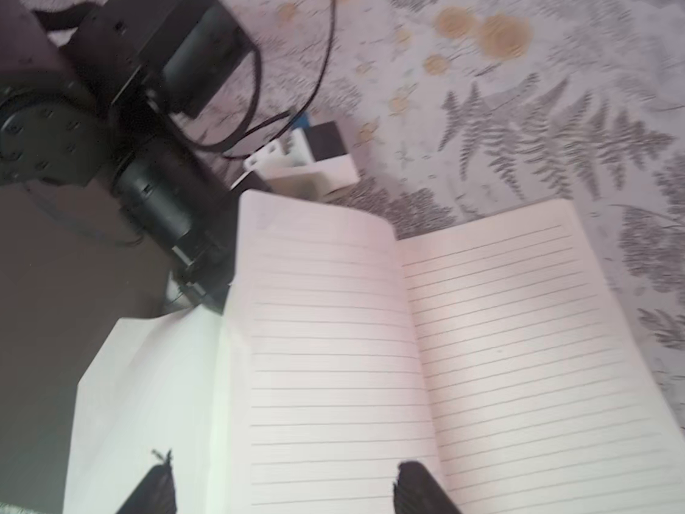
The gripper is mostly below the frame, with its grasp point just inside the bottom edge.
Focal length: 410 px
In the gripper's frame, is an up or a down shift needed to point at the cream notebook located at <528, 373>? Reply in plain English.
It's down in the gripper's frame.
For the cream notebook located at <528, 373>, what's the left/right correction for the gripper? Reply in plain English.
Around 16.4 cm right.
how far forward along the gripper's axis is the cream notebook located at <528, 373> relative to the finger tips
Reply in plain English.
15.4 cm in the pointing direction.
